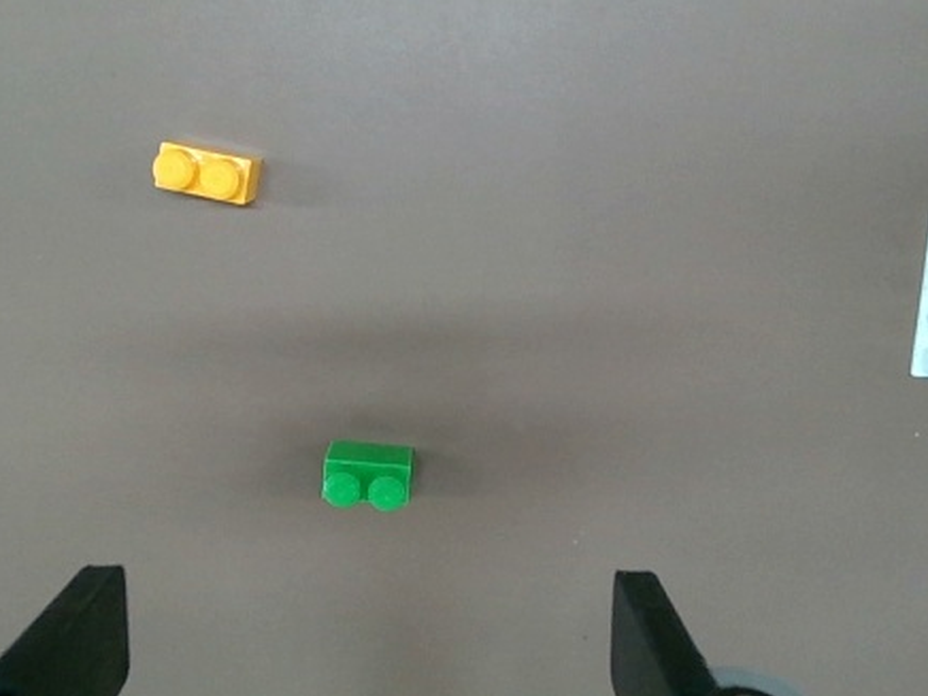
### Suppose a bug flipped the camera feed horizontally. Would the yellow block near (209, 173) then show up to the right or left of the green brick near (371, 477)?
Right

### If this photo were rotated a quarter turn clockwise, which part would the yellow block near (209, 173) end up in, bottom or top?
Top

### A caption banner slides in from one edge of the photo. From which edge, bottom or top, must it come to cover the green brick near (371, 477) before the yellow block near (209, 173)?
Bottom

